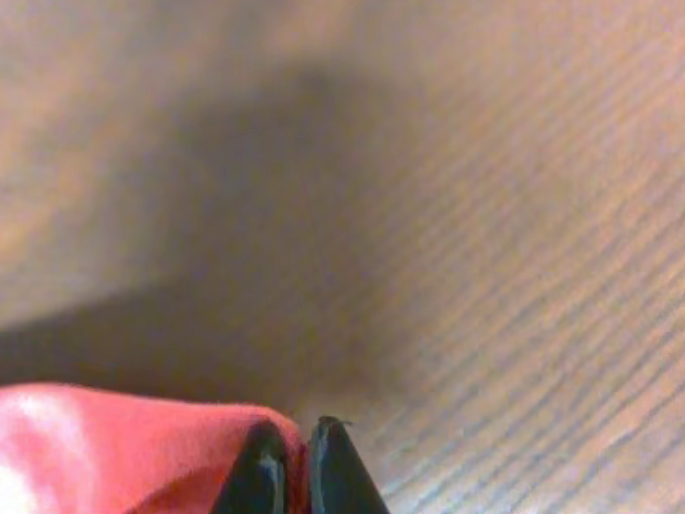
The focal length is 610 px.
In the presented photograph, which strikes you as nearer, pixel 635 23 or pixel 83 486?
pixel 83 486

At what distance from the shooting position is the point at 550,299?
0.493 ft

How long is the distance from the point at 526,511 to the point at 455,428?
24 mm

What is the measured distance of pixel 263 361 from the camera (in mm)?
148

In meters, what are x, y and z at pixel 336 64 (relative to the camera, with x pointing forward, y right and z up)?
(0.159, -0.002, 0.050)

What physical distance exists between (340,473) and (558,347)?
3.52 inches

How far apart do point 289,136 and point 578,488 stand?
0.356 ft

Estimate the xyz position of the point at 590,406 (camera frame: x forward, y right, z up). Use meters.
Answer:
(0.147, 0.057, -0.035)

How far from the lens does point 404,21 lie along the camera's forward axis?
16.0cm

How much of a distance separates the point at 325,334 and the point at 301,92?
0.063 m

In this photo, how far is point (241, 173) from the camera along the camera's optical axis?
0.155m

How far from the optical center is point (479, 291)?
15.1 cm

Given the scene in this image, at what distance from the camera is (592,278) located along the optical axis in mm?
151

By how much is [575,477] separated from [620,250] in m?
0.054

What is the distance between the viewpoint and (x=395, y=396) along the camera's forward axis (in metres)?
0.147

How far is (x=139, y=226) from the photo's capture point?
15.3cm

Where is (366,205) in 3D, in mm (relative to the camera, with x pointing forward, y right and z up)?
(153, 6, 13)

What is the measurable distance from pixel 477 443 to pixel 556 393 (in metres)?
0.022

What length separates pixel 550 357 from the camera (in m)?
0.149
